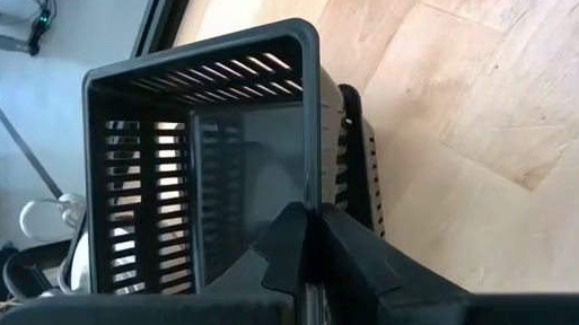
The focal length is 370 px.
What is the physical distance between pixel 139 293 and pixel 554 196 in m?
0.187

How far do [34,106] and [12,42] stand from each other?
1.264ft

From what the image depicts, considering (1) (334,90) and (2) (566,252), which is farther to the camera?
(2) (566,252)

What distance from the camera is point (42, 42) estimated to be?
6.953 feet

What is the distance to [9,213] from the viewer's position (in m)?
2.420

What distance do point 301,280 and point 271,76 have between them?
0.265 feet

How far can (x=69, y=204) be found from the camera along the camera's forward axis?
0.358 m

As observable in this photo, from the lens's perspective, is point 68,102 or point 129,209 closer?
point 129,209

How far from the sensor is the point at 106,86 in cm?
14.9

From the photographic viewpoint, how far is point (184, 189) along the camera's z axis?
18.3cm

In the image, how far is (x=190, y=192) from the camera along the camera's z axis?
0.603 ft

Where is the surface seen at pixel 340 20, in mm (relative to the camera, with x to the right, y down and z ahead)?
(29, -81, 208)

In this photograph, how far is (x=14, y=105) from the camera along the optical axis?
2339mm

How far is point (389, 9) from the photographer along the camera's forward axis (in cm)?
19.3

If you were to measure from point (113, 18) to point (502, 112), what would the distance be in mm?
1950

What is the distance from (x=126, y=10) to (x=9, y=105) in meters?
1.366

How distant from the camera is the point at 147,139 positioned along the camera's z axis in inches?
6.62

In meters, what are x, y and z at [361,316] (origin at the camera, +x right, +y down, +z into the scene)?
(0.014, 0.029, 0.070)

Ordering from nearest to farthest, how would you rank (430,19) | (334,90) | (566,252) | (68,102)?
(334,90)
(566,252)
(430,19)
(68,102)

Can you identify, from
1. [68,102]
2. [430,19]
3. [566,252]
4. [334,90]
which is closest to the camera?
[334,90]

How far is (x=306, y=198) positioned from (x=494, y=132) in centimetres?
11.8

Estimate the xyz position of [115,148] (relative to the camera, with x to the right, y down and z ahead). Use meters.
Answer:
(-0.076, -0.006, 0.157)

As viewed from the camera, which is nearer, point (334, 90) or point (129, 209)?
point (334, 90)
